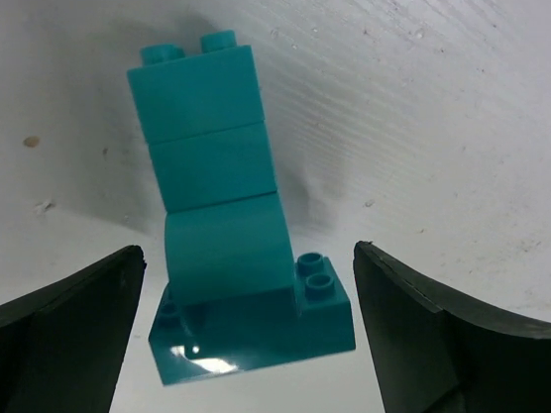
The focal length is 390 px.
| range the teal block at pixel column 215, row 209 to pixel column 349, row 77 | 6.4 cm. |
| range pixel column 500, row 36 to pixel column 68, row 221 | 17.1 cm. |
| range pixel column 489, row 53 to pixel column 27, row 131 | 16.0 cm. |
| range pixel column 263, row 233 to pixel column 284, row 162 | 4.3 cm. |
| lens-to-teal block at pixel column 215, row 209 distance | 11.9 cm. |
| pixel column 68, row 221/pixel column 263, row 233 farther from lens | Pixel column 68, row 221. |
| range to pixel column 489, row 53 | 13.7 cm. |
